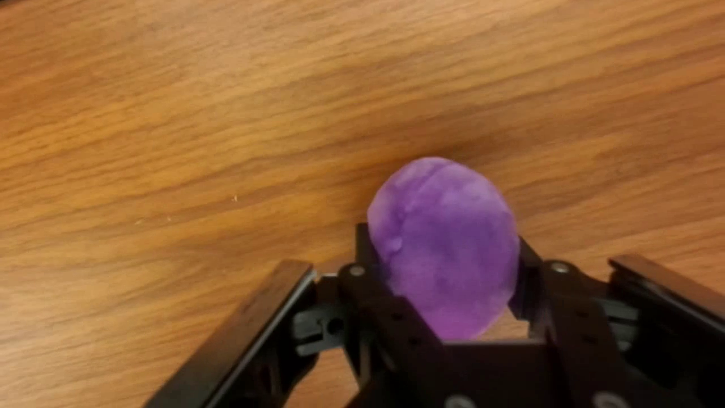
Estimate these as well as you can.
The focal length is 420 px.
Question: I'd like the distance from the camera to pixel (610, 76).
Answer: 7.0 in.

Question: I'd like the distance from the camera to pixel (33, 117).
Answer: 7.6 in.

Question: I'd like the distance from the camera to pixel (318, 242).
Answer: 8.1 in.

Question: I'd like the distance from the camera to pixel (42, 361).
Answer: 9.1 in.

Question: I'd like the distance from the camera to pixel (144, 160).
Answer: 7.8 in.

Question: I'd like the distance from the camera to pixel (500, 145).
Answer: 7.4 in.

